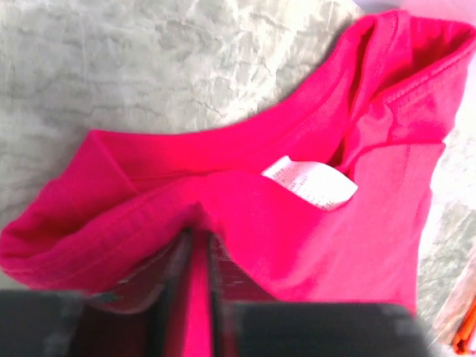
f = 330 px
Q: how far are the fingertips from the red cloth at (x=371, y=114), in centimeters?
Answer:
Looks like 11.9 centimetres.
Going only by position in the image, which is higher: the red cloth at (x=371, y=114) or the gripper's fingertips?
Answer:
The red cloth at (x=371, y=114) is higher in the image.
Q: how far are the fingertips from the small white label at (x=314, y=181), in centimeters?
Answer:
Looks like 6.2 centimetres.
